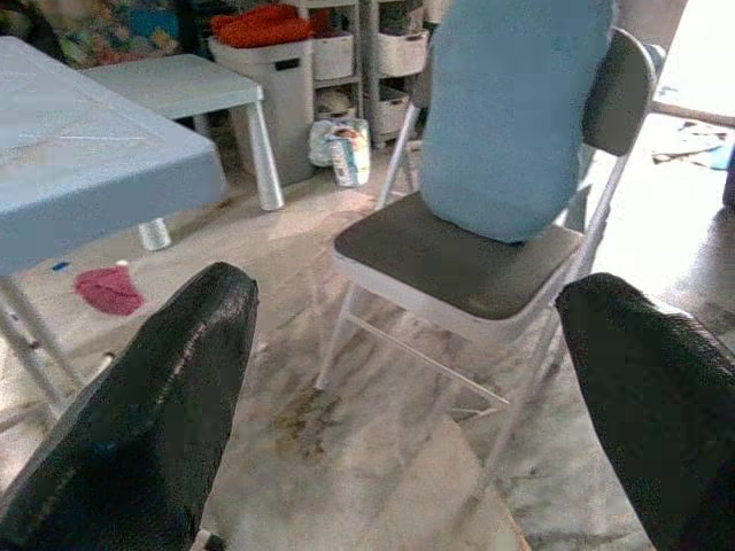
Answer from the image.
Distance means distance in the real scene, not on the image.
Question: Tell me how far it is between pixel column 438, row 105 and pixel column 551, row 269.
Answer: Roughly 36.3 centimeters

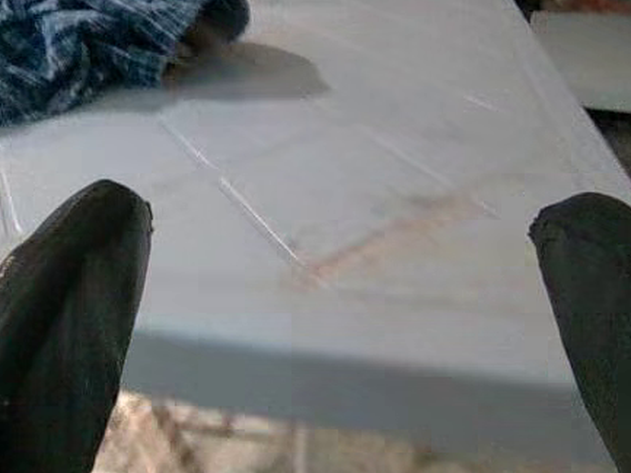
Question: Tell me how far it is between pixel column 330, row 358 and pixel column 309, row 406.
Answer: Roughly 2.0 centimeters

